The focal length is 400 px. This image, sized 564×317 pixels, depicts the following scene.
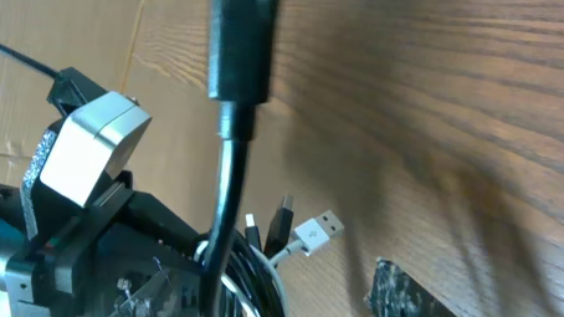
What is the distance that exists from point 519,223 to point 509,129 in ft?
0.14

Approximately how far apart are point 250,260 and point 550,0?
18.0 cm

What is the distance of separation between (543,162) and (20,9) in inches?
34.03

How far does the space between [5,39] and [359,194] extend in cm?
77.5

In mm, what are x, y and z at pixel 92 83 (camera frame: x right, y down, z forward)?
(-94, -37, 196)

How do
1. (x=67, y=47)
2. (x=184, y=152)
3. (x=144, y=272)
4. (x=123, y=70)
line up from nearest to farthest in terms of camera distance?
(x=144, y=272) < (x=184, y=152) < (x=67, y=47) < (x=123, y=70)

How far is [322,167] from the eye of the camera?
0.979ft

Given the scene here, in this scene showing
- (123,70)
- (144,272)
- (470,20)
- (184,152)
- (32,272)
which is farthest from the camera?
(123,70)

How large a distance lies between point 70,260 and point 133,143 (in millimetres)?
60

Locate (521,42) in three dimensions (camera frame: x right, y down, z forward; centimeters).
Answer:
(11.5, -5.6, 19.7)

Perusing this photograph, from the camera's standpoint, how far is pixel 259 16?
0.10 metres

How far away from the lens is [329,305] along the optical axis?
0.887ft

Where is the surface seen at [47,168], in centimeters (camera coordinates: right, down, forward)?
(-10.0, 0.4, 16.8)

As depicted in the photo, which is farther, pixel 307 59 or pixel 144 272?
pixel 307 59

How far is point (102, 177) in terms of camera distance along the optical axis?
0.570ft

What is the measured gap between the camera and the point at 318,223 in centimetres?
19.7

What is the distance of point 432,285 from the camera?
21.3cm

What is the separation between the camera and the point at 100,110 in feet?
0.57

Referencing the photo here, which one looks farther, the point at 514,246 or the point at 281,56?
the point at 281,56

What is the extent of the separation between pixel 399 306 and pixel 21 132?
2.958ft

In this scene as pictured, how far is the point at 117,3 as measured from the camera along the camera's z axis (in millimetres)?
812

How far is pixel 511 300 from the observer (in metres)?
0.18

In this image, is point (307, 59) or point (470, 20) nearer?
point (470, 20)
